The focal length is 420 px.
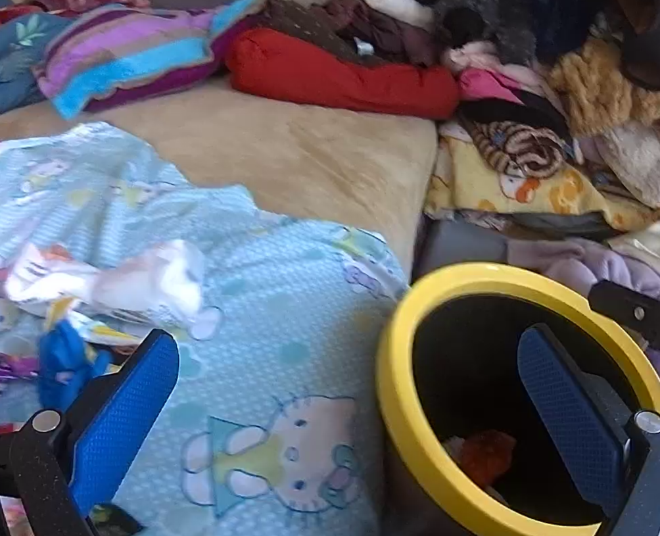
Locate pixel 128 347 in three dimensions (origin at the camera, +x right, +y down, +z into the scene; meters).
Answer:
(-0.132, 0.055, 0.249)

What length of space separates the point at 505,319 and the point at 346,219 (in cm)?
21.3

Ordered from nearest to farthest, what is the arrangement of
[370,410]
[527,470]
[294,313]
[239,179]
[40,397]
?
1. [40,397]
2. [370,410]
3. [294,313]
4. [527,470]
5. [239,179]

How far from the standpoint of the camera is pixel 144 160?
504mm

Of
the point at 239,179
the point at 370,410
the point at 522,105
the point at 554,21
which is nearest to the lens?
the point at 370,410

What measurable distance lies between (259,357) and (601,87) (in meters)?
0.840

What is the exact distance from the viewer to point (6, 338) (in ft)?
0.796

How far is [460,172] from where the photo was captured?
0.867 metres

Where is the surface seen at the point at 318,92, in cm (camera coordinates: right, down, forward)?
(-2.6, -35.6, 79.9)

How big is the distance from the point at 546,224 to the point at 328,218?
2.083ft

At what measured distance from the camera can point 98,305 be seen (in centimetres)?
27.2

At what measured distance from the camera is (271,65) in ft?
2.526

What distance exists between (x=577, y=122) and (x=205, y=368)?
853mm

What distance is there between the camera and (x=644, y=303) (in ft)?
0.524

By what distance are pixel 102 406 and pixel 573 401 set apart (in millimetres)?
103

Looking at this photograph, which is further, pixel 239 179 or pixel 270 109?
pixel 270 109

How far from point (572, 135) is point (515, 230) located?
0.852 feet

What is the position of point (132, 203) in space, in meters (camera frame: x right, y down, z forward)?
(-0.212, -0.065, 0.406)

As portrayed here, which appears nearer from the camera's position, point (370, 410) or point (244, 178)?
point (370, 410)

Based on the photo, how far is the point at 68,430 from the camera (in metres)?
0.068

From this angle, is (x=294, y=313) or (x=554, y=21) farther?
(x=554, y=21)

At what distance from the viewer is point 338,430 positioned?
267mm

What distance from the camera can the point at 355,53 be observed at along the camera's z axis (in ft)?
2.821
